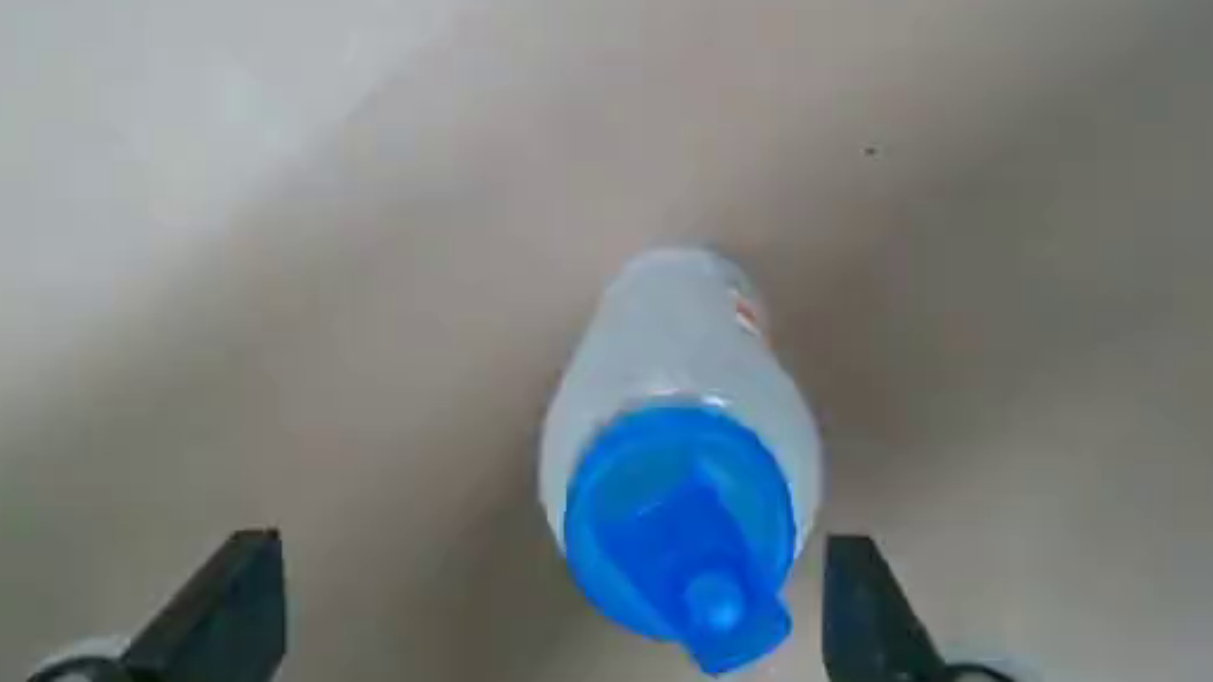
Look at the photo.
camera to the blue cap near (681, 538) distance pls About 21.7 centimetres
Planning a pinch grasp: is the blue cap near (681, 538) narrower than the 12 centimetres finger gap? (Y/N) Y
